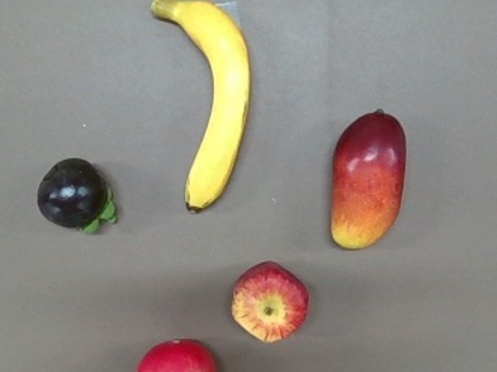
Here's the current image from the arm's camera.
[request] Turn the image a quarter turn counterclockwise. Which of the small red apple at column 268, row 303 or the banana at column 211, row 29 would then be further left?
[reply] The banana
[request] If you slide a card upward over the picture from the bottom, which of the small red apple at column 268, row 303 or the banana at column 211, row 29 disappears sooner?
[reply] The small red apple
